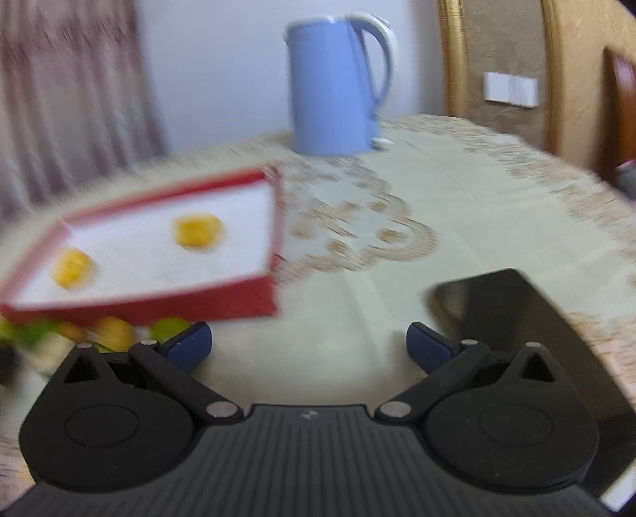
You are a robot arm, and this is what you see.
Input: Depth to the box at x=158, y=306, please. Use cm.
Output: 17.0
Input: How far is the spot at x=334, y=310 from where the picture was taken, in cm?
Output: 18.5
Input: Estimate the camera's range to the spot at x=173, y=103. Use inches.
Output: 45.3
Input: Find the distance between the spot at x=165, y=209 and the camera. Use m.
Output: 0.331
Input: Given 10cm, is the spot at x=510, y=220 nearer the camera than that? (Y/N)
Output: N
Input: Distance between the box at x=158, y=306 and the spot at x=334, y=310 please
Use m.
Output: 0.113
